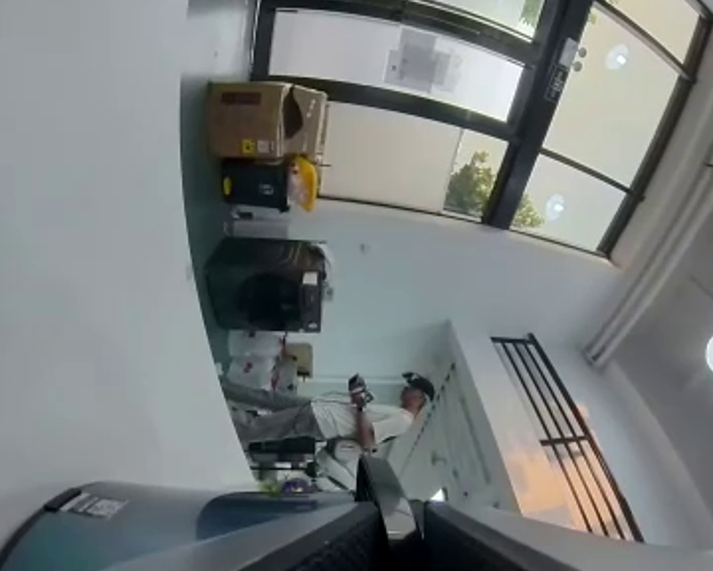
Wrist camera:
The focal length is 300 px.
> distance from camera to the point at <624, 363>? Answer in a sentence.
The point at <624, 363> sits 10.4 feet from the camera.
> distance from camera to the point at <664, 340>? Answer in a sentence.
The point at <664, 340> sits 10.1 feet from the camera.
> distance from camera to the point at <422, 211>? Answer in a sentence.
The point at <422, 211> sits 10.3 feet from the camera.
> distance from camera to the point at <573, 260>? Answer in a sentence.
The point at <573, 260> sits 10.2 feet from the camera.
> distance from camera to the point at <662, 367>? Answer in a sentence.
The point at <662, 367> sits 9.9 feet from the camera.
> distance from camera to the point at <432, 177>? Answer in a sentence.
The point at <432, 177> sits 9.8 feet from the camera.
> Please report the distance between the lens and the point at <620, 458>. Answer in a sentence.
From where the picture was taken, the point at <620, 458> is about 7.0 feet away.
